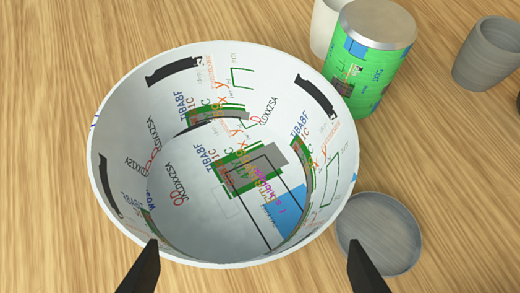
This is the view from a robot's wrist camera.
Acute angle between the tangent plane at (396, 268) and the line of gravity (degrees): 90°
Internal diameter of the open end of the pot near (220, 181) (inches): 7.7in
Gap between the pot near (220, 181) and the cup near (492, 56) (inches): 8.4in
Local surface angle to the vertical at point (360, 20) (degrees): 90°
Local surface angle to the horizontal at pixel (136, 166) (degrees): 75°
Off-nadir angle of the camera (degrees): 33°
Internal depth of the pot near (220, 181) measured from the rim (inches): 3.4in
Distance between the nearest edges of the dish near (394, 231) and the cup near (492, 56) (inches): 7.8in
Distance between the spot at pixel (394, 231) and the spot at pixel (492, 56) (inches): 9.0in
